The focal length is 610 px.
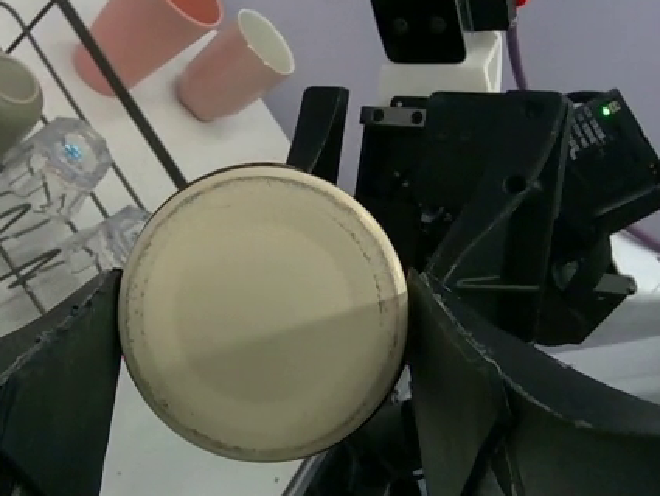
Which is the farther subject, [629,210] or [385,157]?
[629,210]

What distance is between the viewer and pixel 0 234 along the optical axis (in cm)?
40.5

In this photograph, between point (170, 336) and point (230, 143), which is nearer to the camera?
point (170, 336)

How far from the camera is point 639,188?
295 millimetres

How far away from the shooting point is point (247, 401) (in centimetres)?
13.0

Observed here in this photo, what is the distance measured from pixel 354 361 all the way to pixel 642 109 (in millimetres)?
677

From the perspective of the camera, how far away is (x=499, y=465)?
68 millimetres

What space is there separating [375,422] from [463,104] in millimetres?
422

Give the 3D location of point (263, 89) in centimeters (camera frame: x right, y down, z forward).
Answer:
(-7.1, -16.8, 63.2)

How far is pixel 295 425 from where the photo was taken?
0.426 ft

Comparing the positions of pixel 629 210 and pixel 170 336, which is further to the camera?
pixel 629 210

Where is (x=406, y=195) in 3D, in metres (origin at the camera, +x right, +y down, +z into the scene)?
(0.033, -0.024, 0.270)

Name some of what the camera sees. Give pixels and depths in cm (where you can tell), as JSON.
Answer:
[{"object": "cream cup", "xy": [258, 308], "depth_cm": 13.1}, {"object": "clear glass", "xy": [56, 160]}]

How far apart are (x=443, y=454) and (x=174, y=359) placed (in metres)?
0.060

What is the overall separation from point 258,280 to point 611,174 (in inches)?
9.02

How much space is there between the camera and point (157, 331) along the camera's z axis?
13.0 cm

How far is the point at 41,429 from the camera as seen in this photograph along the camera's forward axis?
9.5 centimetres

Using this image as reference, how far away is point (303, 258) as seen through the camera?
13.1 cm
